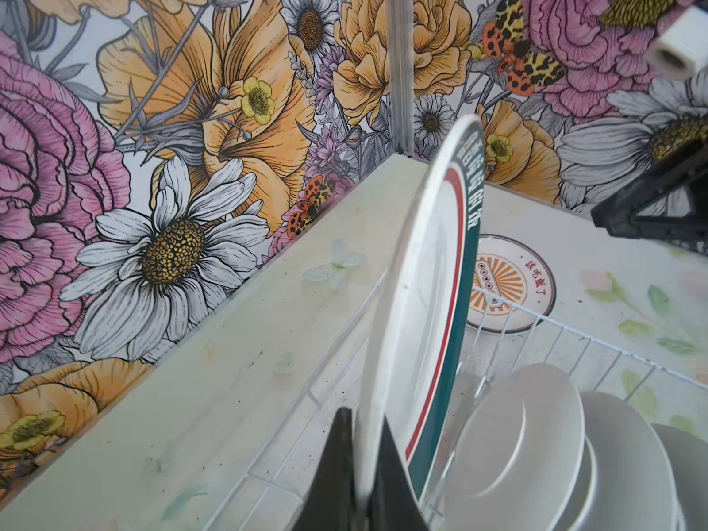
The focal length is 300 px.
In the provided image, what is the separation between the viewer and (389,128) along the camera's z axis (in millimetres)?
741

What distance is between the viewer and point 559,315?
1.423 feet

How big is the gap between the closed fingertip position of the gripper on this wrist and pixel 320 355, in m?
0.380

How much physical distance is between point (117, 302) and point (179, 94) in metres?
0.286

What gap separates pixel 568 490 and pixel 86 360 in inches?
22.85

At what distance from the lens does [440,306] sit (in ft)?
0.557

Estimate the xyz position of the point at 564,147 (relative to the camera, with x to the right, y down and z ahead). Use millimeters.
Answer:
(392, -207, 541)

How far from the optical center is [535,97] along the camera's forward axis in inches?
20.52

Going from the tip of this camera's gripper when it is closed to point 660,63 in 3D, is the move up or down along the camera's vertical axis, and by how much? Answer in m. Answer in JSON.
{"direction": "up", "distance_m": 0.175}

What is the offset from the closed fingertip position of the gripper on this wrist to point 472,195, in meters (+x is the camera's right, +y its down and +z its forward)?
(0.061, -0.082, 0.059)

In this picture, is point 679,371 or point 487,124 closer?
point 679,371

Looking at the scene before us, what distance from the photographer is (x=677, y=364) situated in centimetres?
37.3

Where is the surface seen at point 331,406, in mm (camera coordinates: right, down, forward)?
(-31, 180, 416)

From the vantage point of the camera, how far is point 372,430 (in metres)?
0.074

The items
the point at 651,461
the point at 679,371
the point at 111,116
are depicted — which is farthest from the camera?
the point at 679,371

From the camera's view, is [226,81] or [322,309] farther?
[322,309]

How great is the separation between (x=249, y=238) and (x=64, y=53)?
31.7cm

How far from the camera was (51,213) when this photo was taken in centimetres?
34.5

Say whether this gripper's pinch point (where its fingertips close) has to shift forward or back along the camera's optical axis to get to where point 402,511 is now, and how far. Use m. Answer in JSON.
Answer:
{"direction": "back", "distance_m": 0.035}

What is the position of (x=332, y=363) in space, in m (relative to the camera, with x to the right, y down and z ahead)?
(-0.033, 0.136, 0.452)

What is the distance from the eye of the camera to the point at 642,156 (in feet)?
1.549

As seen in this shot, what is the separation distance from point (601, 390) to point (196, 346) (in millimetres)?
589

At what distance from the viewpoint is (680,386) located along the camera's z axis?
0.360 m

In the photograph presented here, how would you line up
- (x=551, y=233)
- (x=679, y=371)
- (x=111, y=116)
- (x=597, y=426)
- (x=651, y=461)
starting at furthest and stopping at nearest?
1. (x=551, y=233)
2. (x=679, y=371)
3. (x=111, y=116)
4. (x=597, y=426)
5. (x=651, y=461)

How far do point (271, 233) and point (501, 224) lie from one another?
1.456 ft

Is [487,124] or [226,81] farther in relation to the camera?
[487,124]

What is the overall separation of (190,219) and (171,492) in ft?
1.126
